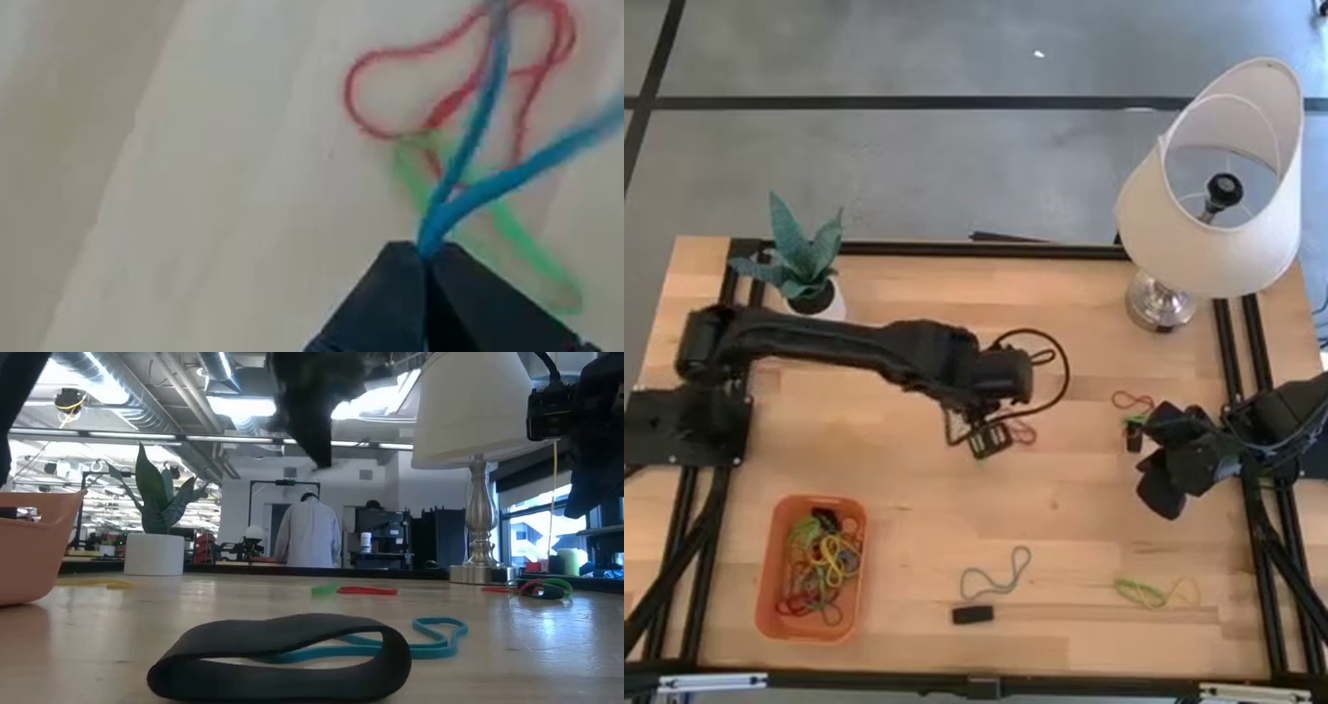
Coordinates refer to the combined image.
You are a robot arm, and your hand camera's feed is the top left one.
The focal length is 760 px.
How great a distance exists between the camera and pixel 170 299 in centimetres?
26.0

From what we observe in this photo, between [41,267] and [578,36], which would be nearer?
[578,36]

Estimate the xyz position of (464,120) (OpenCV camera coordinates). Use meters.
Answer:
(0.050, -0.019, 0.248)

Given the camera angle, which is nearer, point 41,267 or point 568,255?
point 568,255

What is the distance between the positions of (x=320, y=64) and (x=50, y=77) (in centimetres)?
9.5

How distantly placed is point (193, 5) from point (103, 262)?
3.69 inches

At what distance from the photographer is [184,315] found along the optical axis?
0.259 meters

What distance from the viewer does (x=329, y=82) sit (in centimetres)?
25.3

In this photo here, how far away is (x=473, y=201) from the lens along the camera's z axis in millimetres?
247

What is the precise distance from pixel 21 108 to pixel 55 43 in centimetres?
2.6

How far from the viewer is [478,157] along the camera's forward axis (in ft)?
0.811

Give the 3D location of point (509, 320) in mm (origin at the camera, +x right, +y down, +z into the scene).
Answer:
(21, 15, 79)

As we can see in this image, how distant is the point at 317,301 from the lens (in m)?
0.254

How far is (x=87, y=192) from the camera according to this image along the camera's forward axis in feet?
0.864

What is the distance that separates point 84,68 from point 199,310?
0.093 meters

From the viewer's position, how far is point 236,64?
25.7cm

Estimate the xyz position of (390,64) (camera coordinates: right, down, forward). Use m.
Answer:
(0.026, -0.037, 0.251)

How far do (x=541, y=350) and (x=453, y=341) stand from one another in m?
0.013

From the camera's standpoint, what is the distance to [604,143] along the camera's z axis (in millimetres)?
242

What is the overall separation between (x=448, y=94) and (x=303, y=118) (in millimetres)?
49
